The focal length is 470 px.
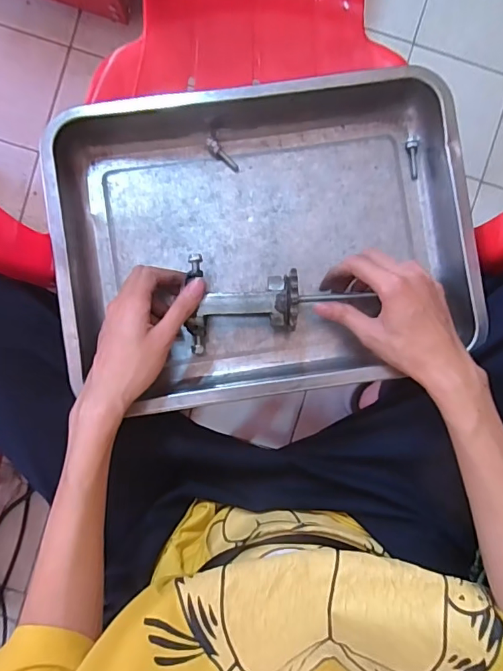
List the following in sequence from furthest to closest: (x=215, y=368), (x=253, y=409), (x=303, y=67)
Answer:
(x=253, y=409) → (x=303, y=67) → (x=215, y=368)

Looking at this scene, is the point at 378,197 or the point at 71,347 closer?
the point at 71,347

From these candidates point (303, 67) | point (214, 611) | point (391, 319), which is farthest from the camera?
point (303, 67)

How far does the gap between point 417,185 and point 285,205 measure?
138 mm

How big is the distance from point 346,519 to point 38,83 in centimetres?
94.4

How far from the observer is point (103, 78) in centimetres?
52.8

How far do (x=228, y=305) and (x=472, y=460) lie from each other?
0.245 metres

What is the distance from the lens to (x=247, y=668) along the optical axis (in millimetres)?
305

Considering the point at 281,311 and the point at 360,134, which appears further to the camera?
the point at 360,134

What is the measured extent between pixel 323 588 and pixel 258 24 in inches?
22.42

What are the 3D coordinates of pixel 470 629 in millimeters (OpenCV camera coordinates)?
(171, 229, 351)

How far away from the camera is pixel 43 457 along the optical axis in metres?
0.419

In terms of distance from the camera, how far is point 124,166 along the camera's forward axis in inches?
19.70

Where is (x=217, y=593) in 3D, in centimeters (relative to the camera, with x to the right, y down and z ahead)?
(-2.6, 19.6, 34.6)

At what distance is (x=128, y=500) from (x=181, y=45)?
48.4cm

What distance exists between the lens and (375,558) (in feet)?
1.252

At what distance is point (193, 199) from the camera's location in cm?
49.8

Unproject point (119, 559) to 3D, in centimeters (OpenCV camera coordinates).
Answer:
(-12.8, 21.9, 44.5)

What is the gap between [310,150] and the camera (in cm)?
50.3

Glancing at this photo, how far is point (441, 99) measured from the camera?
18.18 inches

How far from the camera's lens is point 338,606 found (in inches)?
14.27

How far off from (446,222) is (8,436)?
0.454 meters

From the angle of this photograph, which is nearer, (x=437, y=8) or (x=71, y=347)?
(x=71, y=347)
